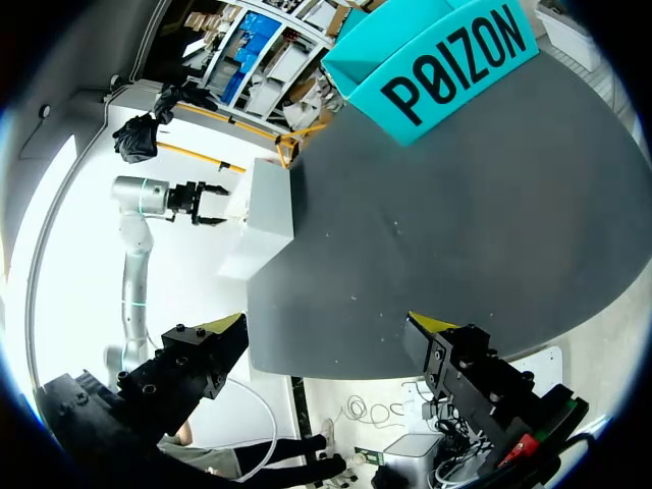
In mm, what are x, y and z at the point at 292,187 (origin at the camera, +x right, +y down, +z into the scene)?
(-113, -177, 685)

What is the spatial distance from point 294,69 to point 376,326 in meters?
2.275

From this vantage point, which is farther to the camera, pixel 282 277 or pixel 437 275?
pixel 282 277

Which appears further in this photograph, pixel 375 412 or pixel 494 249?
pixel 375 412

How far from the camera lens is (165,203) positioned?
0.460 metres

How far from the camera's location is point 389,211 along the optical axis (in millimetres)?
364

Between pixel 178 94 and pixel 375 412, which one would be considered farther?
pixel 178 94

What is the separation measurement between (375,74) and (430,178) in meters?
0.182

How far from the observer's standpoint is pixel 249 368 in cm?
104.1

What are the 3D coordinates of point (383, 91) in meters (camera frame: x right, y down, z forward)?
(0.082, -0.220, 0.250)

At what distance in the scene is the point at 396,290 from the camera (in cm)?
32.1

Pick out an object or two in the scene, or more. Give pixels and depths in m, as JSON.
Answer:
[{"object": "white shoebox", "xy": [270, 218], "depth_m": 0.584}]

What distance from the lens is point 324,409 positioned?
4.249 feet

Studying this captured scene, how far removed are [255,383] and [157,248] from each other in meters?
1.289

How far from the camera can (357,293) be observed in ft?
1.259

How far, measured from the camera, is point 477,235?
235 mm

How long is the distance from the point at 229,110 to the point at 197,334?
8.471 feet

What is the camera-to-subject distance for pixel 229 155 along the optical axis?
6.480ft
